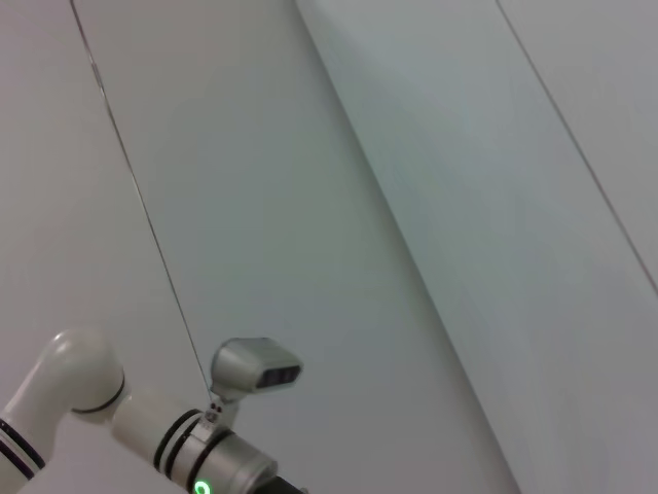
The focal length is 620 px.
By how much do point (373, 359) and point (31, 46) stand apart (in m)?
0.713

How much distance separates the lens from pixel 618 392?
708 mm

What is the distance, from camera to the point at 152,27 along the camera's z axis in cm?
102.2

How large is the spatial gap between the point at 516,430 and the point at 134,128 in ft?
2.390

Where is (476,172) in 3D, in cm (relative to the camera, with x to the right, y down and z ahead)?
(18.6, -10.1, 82.5)

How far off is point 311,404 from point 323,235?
26.9cm

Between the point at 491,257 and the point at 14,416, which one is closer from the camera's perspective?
the point at 14,416

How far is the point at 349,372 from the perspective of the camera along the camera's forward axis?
0.962 m

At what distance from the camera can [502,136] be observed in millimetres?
767

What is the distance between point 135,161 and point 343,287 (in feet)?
1.245

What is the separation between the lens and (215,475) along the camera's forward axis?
51.2 cm

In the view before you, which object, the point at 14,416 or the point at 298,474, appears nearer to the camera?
the point at 14,416

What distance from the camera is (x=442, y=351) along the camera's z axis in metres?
1.006

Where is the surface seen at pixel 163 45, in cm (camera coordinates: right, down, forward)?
(-28.0, -33.0, 102.0)

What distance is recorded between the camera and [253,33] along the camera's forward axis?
1073 mm

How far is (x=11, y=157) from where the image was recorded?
0.918 m
